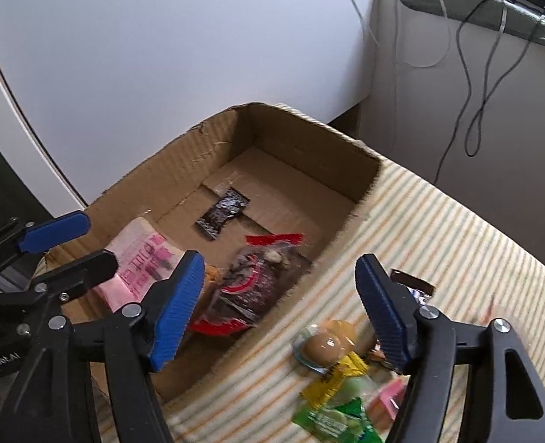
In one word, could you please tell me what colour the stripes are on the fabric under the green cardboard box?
Brown
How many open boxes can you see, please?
Just one
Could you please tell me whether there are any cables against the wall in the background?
Yes, there are.
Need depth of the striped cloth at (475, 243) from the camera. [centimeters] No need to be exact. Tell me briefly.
Looks like 21 cm.
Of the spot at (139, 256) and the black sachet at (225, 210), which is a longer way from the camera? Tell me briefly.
My answer is the black sachet.
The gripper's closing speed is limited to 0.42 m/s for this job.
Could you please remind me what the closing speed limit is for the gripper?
0.42 m/s
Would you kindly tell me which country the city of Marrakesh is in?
Morocco
